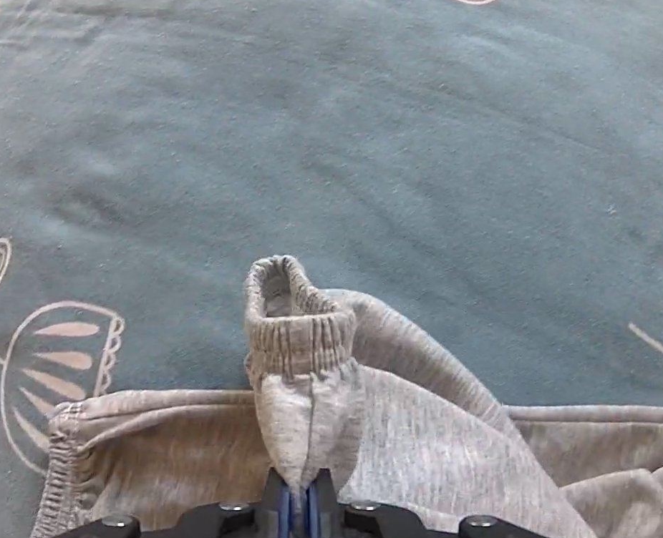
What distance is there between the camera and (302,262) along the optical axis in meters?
0.28

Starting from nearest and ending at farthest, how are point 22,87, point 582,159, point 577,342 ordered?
point 577,342
point 582,159
point 22,87

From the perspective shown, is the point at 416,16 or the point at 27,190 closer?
the point at 27,190

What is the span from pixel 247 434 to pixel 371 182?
155mm

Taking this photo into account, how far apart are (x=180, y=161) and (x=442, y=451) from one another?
229 mm

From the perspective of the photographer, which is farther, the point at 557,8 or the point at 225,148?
the point at 557,8

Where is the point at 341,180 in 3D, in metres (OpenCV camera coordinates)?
(0.006, -0.050, 0.301)

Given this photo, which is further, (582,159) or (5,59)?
(5,59)

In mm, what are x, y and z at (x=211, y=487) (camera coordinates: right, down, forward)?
(-55, 99, 225)

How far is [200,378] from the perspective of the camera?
26.3 centimetres

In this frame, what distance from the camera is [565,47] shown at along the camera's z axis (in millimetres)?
342

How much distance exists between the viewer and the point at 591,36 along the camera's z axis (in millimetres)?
349

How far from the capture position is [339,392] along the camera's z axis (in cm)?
15.2

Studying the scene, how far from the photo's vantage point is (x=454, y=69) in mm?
331

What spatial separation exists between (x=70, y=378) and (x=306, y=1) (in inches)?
11.92

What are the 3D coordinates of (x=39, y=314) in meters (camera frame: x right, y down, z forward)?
(-0.171, 0.022, 0.281)

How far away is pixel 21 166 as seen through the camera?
322 millimetres

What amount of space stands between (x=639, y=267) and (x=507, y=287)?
0.287 feet

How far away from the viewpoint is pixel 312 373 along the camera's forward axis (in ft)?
0.50

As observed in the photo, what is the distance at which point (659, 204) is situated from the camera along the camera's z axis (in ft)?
0.95

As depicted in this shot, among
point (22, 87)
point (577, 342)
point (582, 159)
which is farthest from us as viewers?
point (22, 87)

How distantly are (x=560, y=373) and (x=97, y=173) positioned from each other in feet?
0.97

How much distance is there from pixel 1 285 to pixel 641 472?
14.97 inches
